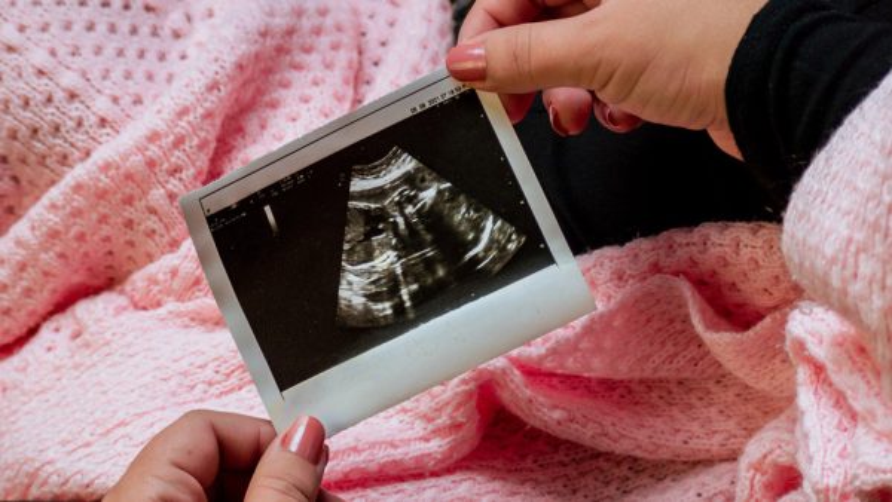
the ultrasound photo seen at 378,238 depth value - 405 mm
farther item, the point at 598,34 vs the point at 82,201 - the point at 82,201
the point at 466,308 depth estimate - 392 mm
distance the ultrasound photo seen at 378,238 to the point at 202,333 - 90 mm
